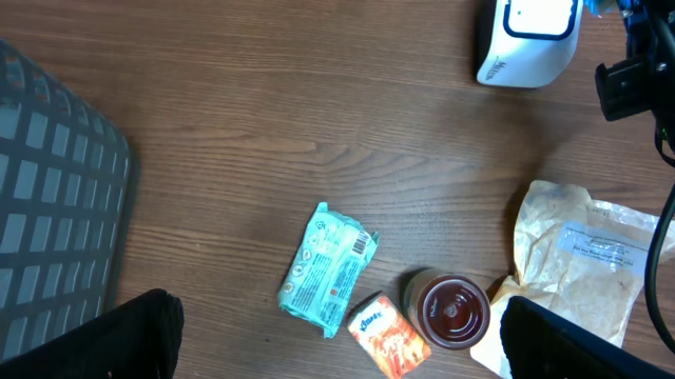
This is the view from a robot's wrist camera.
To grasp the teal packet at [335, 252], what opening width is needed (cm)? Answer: I'd estimate 6.7 cm.
